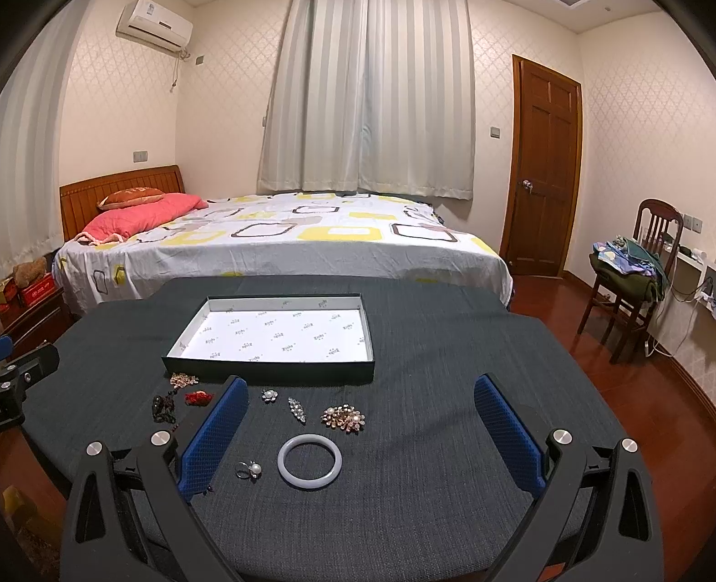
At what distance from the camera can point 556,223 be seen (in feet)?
6.811

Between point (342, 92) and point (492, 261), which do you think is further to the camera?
point (342, 92)

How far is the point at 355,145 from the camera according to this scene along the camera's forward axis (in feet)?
6.093

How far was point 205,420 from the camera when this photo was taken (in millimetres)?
77

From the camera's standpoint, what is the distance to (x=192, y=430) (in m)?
0.070

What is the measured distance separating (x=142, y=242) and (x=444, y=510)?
1261mm

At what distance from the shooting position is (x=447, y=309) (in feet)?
1.976

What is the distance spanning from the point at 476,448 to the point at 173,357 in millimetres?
433

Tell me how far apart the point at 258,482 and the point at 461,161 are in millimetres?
2238

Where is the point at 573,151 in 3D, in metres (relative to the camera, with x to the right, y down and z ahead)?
(1.983, -1.317, 1.766)

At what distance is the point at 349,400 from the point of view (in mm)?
345

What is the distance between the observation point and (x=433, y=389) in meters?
0.363

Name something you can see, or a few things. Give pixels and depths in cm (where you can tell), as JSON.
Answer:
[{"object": "white bangle", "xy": [310, 461]}, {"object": "crystal clip", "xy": [297, 410], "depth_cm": 31.8}, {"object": "dark grey cloth", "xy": [449, 342], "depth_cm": 46.6}, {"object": "pearl ring", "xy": [249, 469]}, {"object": "brooch", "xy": [344, 419], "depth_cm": 30.9}, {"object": "pearl flower", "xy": [269, 395], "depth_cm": 33.9}]

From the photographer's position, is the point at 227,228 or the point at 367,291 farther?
the point at 227,228

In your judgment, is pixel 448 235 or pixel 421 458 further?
pixel 448 235

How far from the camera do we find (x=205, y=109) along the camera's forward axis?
5.797 feet

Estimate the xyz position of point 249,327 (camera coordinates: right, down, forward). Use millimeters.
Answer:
(-204, 67, 493)

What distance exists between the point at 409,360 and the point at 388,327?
102mm
